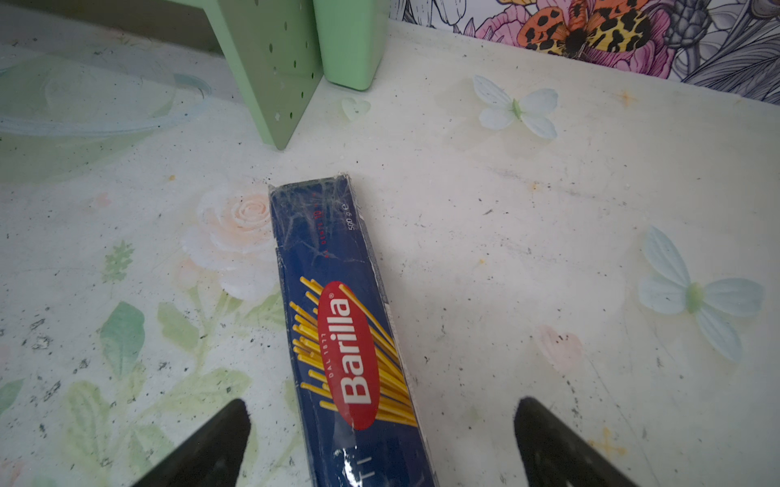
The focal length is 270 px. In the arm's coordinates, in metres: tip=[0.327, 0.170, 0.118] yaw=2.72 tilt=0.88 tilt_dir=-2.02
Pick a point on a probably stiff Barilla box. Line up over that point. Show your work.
Probably stiff Barilla box: pixel (361, 428)
Where the gripper would land: (375, 401)
Offset right in the image ~ -0.008 m
Offset up in the image ~ -0.012 m
Image right, in the arm's axes = (cos(yaw), sin(yaw)) = (cos(2.72), sin(2.72)) = (-0.912, 0.409)
Image up, in the arm's axes = (-sin(yaw), cos(yaw)) = (-0.409, -0.912)
Move = offset right * image right + offset up * image up = -0.008 * (-0.912, 0.409) + (-0.012) * (-0.409, -0.912) = (0.012, 0.008) m
Target = tip + move = (0.327, 0.170) + (0.012, 0.008) = (0.339, 0.178) m
Length of the move = sqrt(0.012**2 + 0.008**2) = 0.014 m
Lined up already (within 0.02 m)? 0.014 < 0.02, so yes
